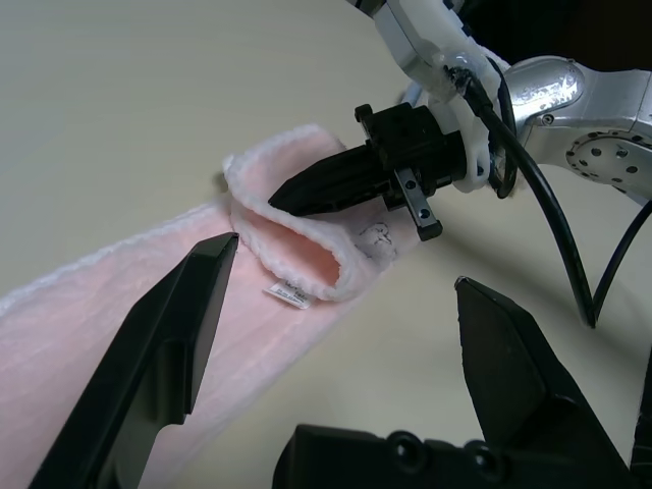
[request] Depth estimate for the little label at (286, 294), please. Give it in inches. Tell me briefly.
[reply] Roughly 10.0 in.
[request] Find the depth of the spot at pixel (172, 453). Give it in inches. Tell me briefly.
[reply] Estimated at 7.3 in.
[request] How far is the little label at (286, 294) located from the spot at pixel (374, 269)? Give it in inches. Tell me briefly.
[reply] They're about 2.7 in apart.
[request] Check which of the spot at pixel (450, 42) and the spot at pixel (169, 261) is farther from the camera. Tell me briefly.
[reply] It's the spot at pixel (169, 261).
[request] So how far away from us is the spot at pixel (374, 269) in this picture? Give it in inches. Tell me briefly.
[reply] Depth: 11.3 in.
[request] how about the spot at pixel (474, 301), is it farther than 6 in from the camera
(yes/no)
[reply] no
